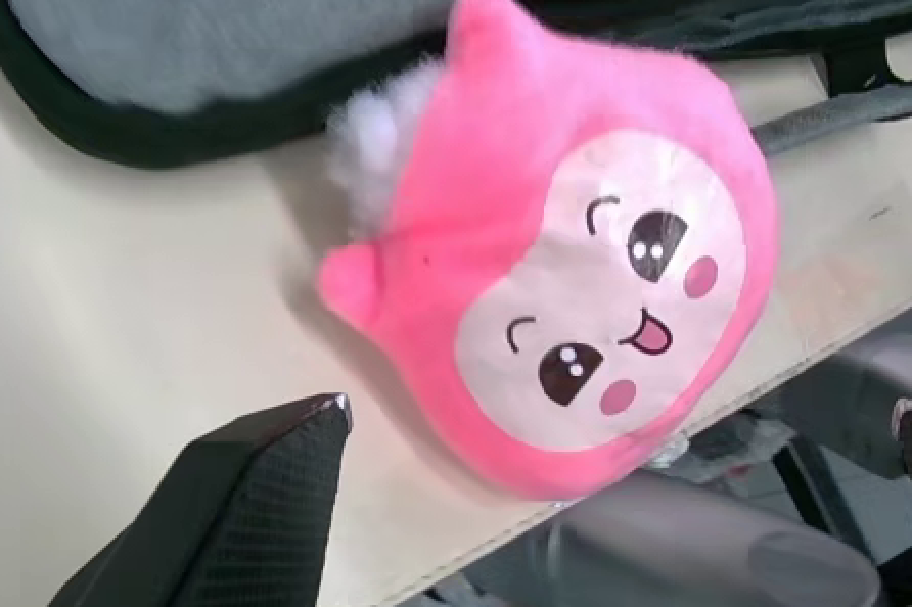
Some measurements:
### Would a 7 centimeters slot accommodate the pink plush toy widthwise?
no

### Quick one: depth of the pink plush toy?
14.6 centimeters

